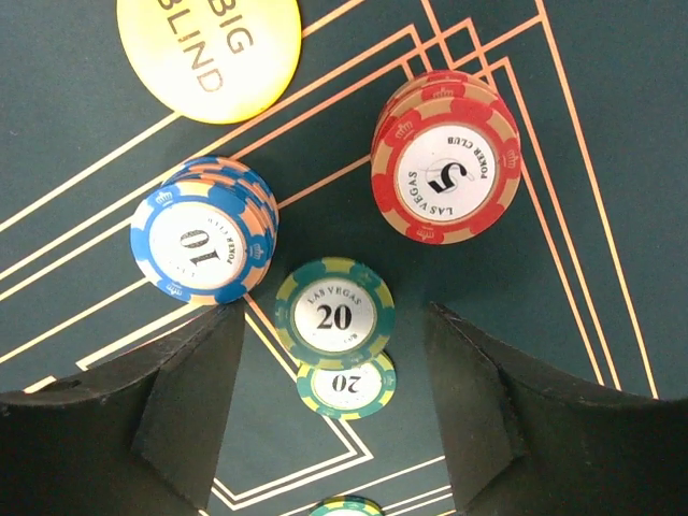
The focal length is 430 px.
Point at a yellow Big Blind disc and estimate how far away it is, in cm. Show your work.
Pixel: (210, 48)
Opposite edges: (129, 62), (298, 62)
Size in the image = 298 − 129 = 169 px
Physical size ≈ 4.7 cm
Depth = focal length × physical size / size in the image = 430 × 4.7 / 169 = 12.0 cm
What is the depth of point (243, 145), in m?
0.13
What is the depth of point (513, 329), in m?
0.16
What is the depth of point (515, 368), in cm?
8.7
